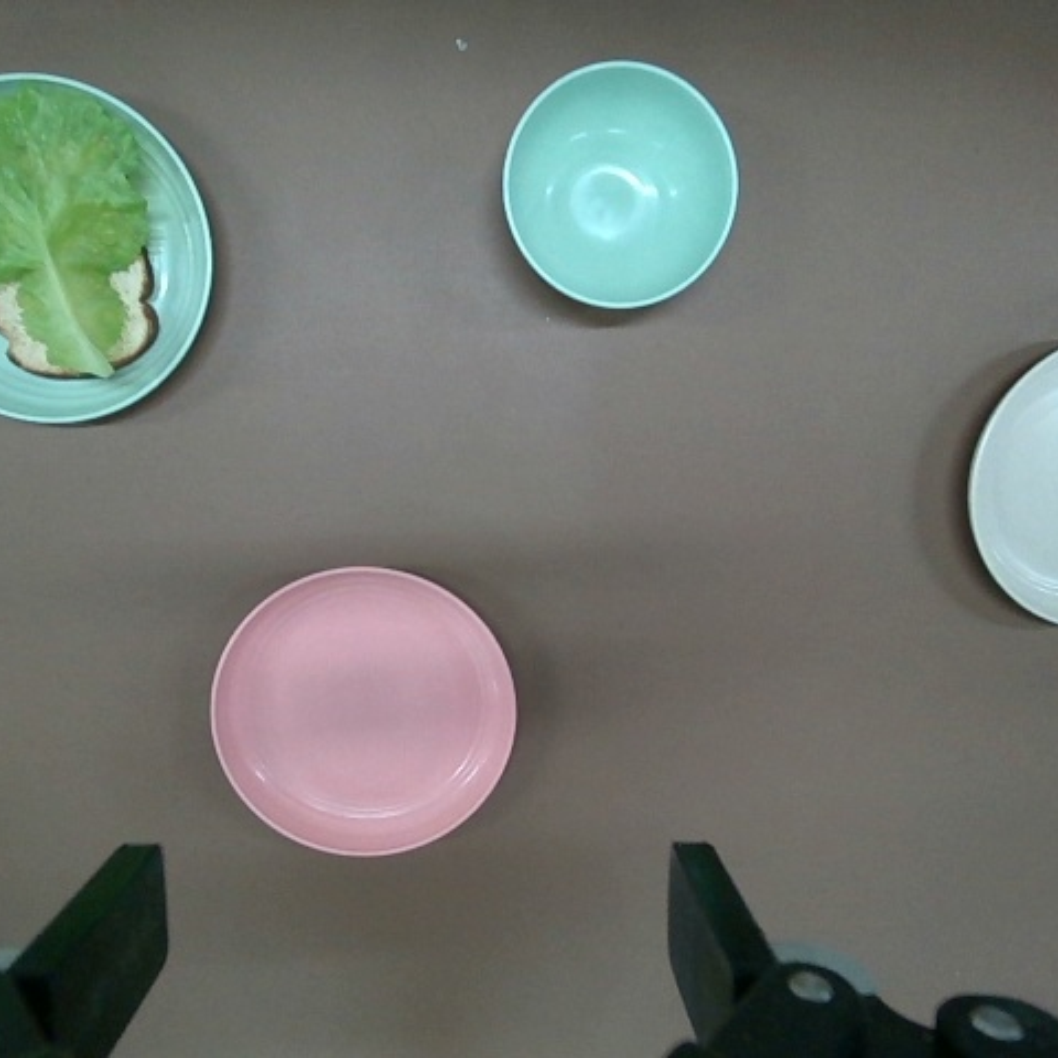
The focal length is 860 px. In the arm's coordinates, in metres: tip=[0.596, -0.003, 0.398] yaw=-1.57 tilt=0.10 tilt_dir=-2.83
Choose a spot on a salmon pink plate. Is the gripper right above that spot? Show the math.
Salmon pink plate: at (362, 710)
Spot straight below the gripper: (438, 519)
Error right in the image ~ -0.056 m
Error up in the image ~ -0.129 m
Image right, in the arm's axes = (cos(yaw), sin(yaw)) = (cos(-1.57), sin(-1.57)) = (0.001, -1.000)
Image up, in the arm's axes = (-sin(yaw), cos(yaw)) = (1.000, 0.001)
Move = error right * image right + error up * image up = -0.056 * (0.001, -1.000) + (-0.129) * (1.000, 0.001) = (-0.129, 0.056) m
Goal = tip + move = (0.596, -0.003) + (-0.129, 0.056) = (0.467, 0.053) m
Length of the move = sqrt((-0.129)**2 + 0.056**2) = 0.141 m
Lined up (within 0.02 m)? 0.141 >= 0.02, so no
